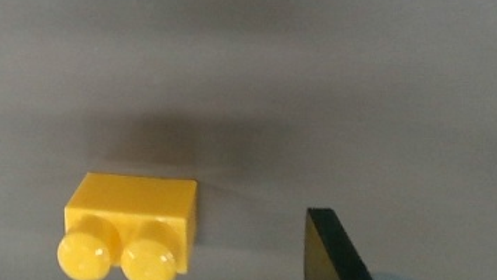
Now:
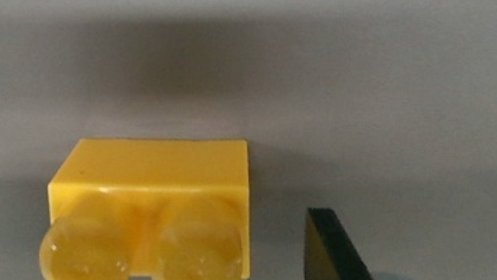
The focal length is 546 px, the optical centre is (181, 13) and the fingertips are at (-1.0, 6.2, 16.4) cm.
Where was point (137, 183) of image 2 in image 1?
[119, 210]
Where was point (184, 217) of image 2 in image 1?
[146, 235]
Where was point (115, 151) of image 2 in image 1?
[109, 184]
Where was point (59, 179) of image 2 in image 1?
[71, 204]
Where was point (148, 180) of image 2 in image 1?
[127, 209]
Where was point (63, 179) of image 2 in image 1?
[74, 204]
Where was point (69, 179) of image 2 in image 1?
[77, 204]
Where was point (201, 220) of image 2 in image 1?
[156, 237]
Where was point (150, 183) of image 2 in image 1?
[128, 211]
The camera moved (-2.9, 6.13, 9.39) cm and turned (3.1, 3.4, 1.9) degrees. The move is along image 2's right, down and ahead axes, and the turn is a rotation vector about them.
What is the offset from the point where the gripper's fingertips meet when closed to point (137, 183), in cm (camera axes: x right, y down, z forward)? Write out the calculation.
In image 1: (119, 210)
Lens distortion: small
Without the rotation = (119, 210) rotated by (-3.1, -3.4, -1.9) degrees = (92, 248)
Parallax in y = 248 - 183 = 65 px
Pixels from centre = 248 - 13 = 235 px
Depth = (focal length * move down - pixels from centre * move ahead) / parallax = (546 * 6.13 - 235 * 9.39) / 65 = (3346.98 - 2206.65) / 65 = 1140.33 / 65 = 17.5 cm
Right of the camera = (x - centre x) * depth / focal length = (137 - 181) * 17.5 / 546 = -1.4 cm
Down from the camera = (y - centre y) * depth / focal length = (183 - 13) * 17.5 / 546 = 5.4 cm
Offset = (right, down, depth) - fingertips = (-1.4, 5.4, 17.5) - (-1.0, 6.2, 16.4) = (-0.4, -0.8, 1.1) cm
Between the fingers? maybe
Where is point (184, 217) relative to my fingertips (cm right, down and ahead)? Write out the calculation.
In image 1: (146, 235)
Lens distortion: small
Without the rotation = (146, 235) rotated by (-3.1, -3.4, -1.9) degrees = (120, 273)
Parallax in x = 120 - 184 = -64 px
Pixels from centre = 120 - 181 = -61 px
Depth = (focal length * move right - pixels from centre * move ahead) / parallax = (546 * (-2.9) - (-61) * 9.39) / (-64) = (-1583.4 - (-572.79)) / (-64) = -1010.61 / (-64) = 15.8 cm
Right of the camera = (x - centre x) * depth / focal length = (184 - 181) * 15.8 / 546 = 0.1 cm
Down from the camera = (y - centre y) * depth / focal length = (217 - 13) * 15.8 / 546 = 5.9 cm
Offset = (right, down, depth) - fingertips = (0.1, 5.9, 15.8) - (-1.0, 6.2, 16.4) = (1.1, -0.3, -0.6) cm
Between the fingers? yes
